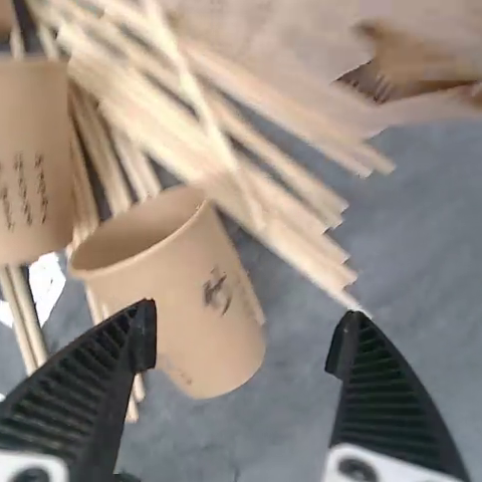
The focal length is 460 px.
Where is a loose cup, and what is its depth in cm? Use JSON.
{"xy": [172, 291], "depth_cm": 18.3}
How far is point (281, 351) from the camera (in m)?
0.271
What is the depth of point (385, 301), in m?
0.266
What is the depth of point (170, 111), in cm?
24.6
